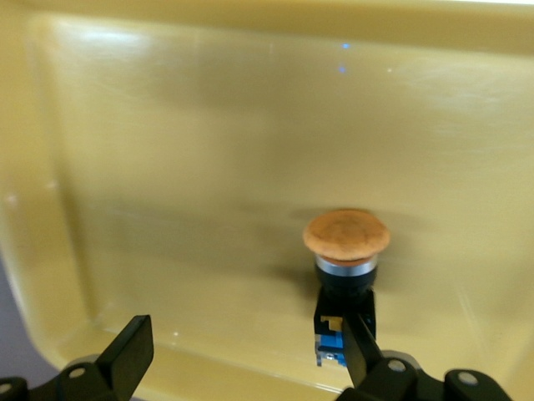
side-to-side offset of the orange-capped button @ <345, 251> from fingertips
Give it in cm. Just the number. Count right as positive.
4
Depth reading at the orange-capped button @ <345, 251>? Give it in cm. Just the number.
13
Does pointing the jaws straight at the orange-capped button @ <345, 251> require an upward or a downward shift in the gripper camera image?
up
